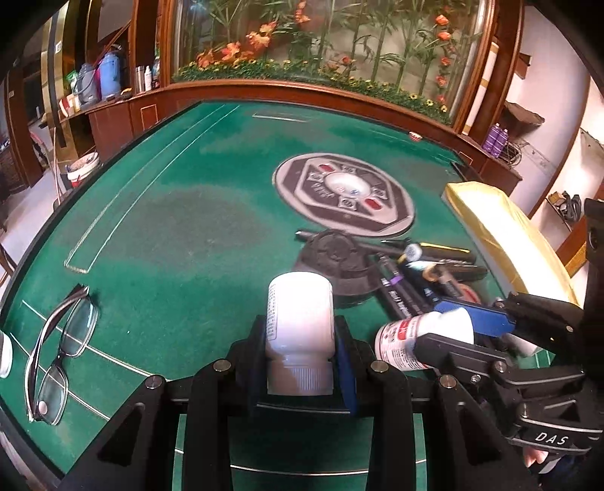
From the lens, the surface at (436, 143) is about fifty-seven centimetres away.
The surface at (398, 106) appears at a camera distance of one hundred two centimetres.
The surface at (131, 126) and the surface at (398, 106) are one hundred sixty centimetres apart.
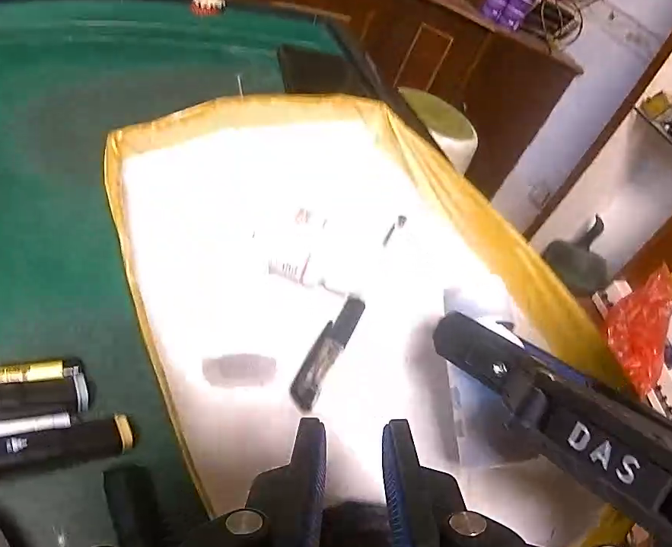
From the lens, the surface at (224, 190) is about twenty-four centimetres away.
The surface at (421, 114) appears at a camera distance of one hundred eleven centimetres.
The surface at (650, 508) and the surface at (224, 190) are twenty-three centimetres apart.
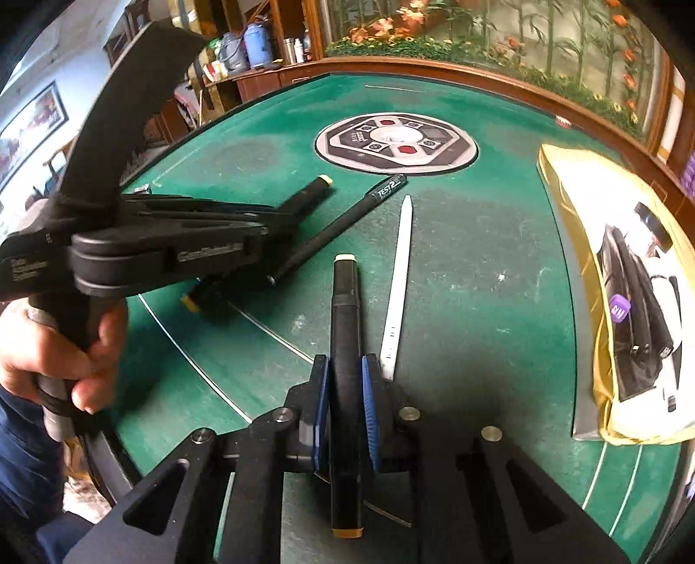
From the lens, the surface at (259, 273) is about seventeen centimetres away.
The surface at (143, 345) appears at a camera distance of fifteen centimetres.
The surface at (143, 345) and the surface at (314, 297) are thirteen centimetres apart.
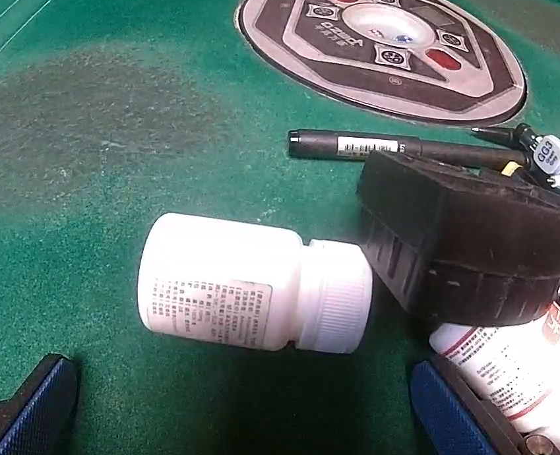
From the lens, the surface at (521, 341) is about nine centimetres away.
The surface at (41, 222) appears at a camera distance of fourteen centimetres.
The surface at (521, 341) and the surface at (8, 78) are twenty-seven centimetres apart.
